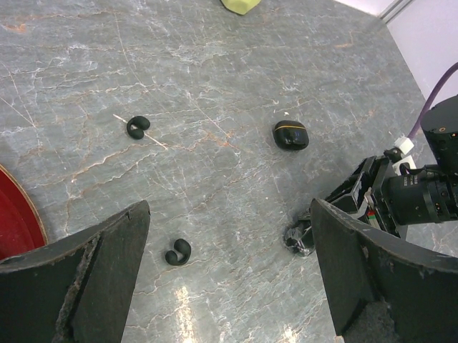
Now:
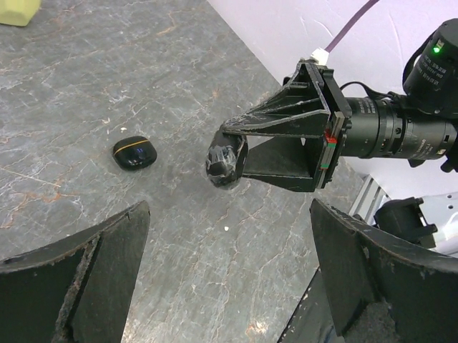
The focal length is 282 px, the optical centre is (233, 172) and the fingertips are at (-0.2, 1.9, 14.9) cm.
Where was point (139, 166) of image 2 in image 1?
[291, 146]
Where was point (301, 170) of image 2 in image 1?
out of view
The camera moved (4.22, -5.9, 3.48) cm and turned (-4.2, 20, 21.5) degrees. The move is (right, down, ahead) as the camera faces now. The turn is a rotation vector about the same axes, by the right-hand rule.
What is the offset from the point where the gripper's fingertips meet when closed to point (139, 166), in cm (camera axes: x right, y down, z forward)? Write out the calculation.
In image 1: (291, 146)
Lens distortion: small
Without the rotation = (291, 146) rotated by (4.2, -20, -21.5) degrees = (176, 124)
Disparity in y = 124 - 166 = -42 px
Pixels from centre = 124 - 172 = -48 px
Depth = (focal length × move down - pixels from centre × move ahead) / disparity = (282 × (-5.9) - (-48) × 3.48) / (-42) = (-1663.8 - (-167.04)) / (-42) = -1496.76 / (-42) = 35.6 cm
Right of the camera = (x - centre x) × depth / focal length = (139 - 233) × 35.6 / 282 = -11.9 cm
Down from the camera = (y - centre y) × depth / focal length = (166 - 172) × 35.6 / 282 = -0.8 cm
Offset = (right, down, depth) - fingertips = (-11.9, -0.8, 35.6) - (-0.2, 1.9, 14.9) = (-11.7, -2.7, 20.7) cm
Is that point where the fingertips would close? no
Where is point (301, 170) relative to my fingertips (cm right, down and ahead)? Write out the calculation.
In image 1: out of view, so can't triangulate
Depth ≈ 25.3 cm
Right of the camera = (x - centre x) × depth / focal length = (301 - 233) × 25.3 / 282 = 6.1 cm
Down from the camera = (y - centre y) × depth / focal length = (170 - 172) × 25.3 / 282 = -0.2 cm
Offset = (right, down, depth) - fingertips = (6.1, -0.2, 25.3) - (-0.2, 1.9, 14.9) = (6.3, -2.1, 10.4) cm
Is that point where the fingertips would close? no
